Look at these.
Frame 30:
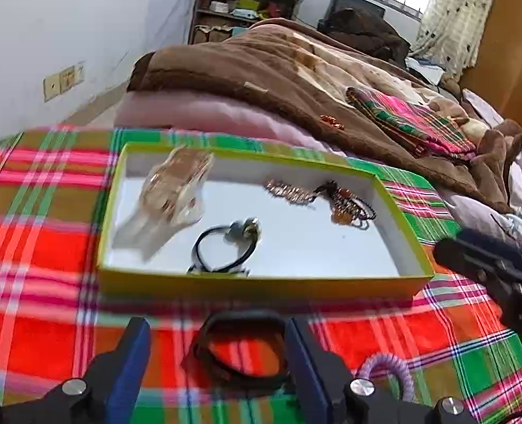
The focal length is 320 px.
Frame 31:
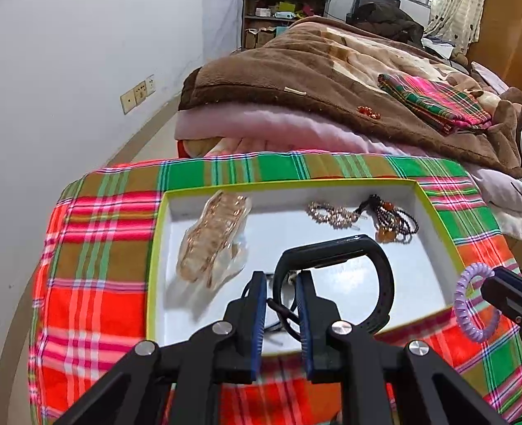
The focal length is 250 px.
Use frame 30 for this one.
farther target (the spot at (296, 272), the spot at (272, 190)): The spot at (272, 190).
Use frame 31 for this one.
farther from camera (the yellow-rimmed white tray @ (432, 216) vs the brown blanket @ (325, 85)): The brown blanket.
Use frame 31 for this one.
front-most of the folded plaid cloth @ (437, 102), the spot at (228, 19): The folded plaid cloth @ (437, 102).
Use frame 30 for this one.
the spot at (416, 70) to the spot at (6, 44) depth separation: 153.5 centimetres.
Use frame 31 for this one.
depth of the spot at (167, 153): 111.8 centimetres.
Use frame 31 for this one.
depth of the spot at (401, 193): 26.4 centimetres.
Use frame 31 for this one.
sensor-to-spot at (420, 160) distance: 33.3 centimetres.
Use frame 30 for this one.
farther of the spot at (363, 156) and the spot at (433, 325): The spot at (363, 156).
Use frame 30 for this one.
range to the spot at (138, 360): 9.6 centimetres.
